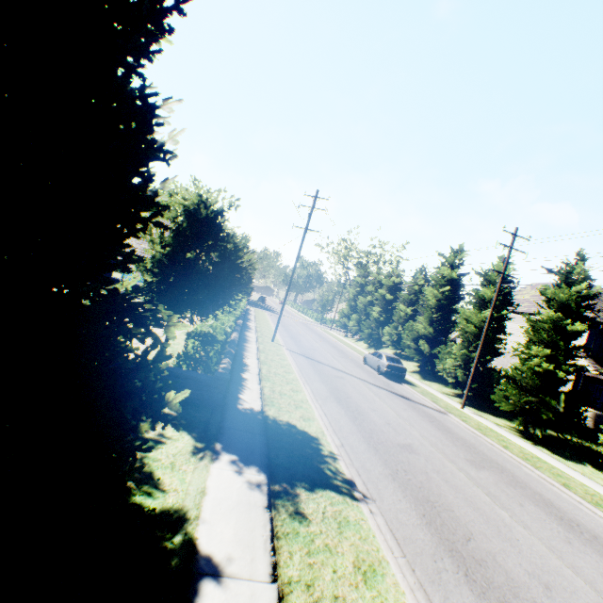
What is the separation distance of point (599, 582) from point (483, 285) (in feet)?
61.8

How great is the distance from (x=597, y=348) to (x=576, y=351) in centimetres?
836

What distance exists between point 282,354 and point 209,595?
51.1 feet

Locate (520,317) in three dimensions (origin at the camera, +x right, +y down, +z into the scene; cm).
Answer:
(1990, 150, 2739)

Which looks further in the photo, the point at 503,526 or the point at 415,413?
the point at 415,413

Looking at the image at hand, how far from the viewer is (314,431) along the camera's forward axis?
356 inches

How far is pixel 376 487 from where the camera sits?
724 centimetres

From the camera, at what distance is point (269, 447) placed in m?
7.40

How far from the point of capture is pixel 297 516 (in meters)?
5.31

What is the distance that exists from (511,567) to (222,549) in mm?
5626

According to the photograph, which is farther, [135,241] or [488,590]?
[135,241]

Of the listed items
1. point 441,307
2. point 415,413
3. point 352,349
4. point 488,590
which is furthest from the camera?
point 352,349

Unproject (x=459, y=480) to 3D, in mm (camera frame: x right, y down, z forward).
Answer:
(4695, 5311, 8969)

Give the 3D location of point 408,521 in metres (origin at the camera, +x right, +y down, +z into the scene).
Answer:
(2.24, 4.60, 6.30)

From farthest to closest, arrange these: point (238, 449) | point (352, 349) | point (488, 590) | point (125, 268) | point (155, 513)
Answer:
1. point (352, 349)
2. point (238, 449)
3. point (488, 590)
4. point (155, 513)
5. point (125, 268)

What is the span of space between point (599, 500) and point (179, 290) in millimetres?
15746

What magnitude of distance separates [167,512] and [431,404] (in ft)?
56.0

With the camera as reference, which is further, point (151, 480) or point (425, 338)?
point (425, 338)

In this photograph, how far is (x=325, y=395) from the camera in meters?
13.6

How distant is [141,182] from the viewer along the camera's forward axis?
3699mm

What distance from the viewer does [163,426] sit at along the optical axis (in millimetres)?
4594

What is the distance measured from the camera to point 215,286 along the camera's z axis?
993 cm

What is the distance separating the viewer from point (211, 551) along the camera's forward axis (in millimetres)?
4164
